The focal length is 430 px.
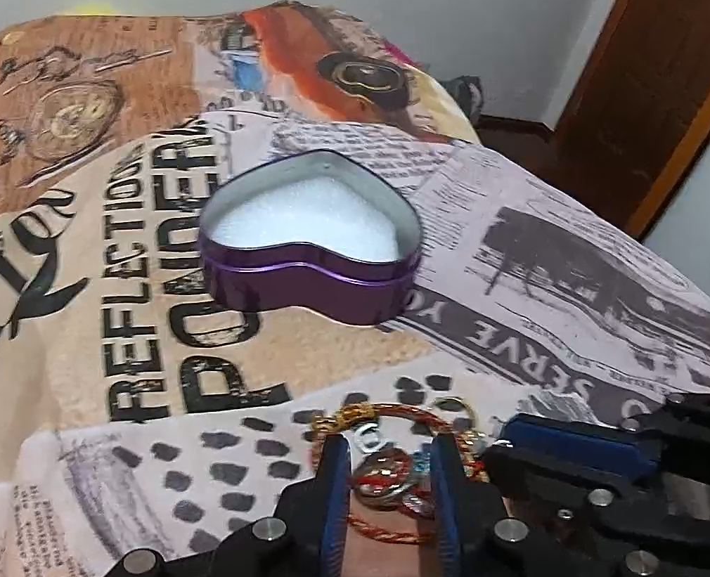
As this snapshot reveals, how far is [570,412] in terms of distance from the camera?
0.161 metres

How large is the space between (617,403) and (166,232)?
0.770ft

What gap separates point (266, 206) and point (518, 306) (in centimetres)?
13.2

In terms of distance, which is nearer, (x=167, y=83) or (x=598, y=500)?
(x=598, y=500)

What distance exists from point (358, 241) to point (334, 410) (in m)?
0.075

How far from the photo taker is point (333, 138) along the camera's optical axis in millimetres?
298

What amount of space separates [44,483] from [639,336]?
0.902ft

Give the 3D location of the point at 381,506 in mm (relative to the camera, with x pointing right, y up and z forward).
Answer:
(7, -66, 120)

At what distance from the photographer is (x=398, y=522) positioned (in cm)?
11.6

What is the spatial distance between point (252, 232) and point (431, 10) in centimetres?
159.3

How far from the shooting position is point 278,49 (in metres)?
0.610

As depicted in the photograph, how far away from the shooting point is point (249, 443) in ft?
0.441

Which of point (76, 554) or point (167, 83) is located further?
point (167, 83)

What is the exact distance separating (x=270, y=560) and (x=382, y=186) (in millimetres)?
180

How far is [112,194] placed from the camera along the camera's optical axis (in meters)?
0.208

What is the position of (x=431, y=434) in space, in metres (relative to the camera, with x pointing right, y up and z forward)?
(0.028, -0.053, 0.150)

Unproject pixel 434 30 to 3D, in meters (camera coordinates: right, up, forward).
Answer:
(0.278, 1.010, 1.442)

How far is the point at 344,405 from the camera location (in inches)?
6.12

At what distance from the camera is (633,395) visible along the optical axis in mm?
164

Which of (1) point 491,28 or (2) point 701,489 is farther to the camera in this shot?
(1) point 491,28

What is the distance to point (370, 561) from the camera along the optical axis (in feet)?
0.342

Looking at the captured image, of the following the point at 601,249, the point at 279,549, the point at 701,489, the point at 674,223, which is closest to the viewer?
the point at 279,549

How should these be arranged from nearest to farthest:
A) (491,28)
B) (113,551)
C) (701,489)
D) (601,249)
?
(113,551) → (701,489) → (601,249) → (491,28)
